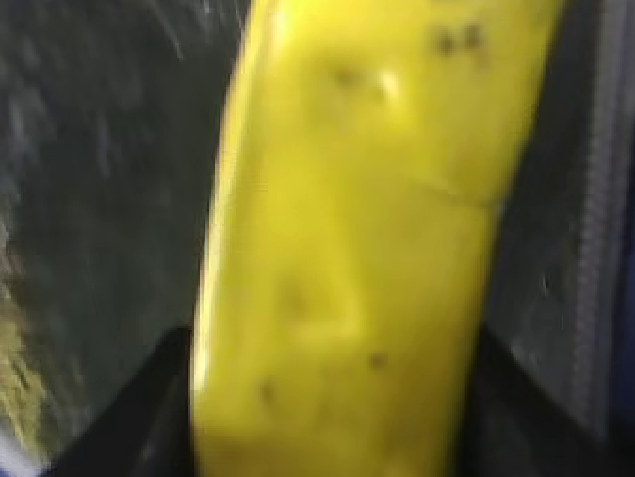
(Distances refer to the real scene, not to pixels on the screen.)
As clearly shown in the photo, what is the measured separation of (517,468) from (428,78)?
0.037 meters

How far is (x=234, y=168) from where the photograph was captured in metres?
0.090

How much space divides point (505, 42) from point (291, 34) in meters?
0.020

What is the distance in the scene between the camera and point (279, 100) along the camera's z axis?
0.088m

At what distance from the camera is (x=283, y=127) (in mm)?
88

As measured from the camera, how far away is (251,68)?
0.291 ft

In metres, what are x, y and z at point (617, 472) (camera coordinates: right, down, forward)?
(0.027, 0.021, 0.084)

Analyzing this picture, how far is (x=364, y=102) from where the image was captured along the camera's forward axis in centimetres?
8.7

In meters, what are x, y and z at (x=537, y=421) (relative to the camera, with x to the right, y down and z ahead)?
(0.022, 0.018, 0.092)

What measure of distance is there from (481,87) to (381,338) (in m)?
0.026

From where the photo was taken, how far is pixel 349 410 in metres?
0.092

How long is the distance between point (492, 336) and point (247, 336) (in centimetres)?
3.4

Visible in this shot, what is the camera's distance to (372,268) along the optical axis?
0.090m

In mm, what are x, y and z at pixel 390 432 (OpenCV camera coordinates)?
(7, 19, 94)

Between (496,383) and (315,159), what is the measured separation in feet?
0.105

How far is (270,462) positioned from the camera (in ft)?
0.308

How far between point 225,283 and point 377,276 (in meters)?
0.015

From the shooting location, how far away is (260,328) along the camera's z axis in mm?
91
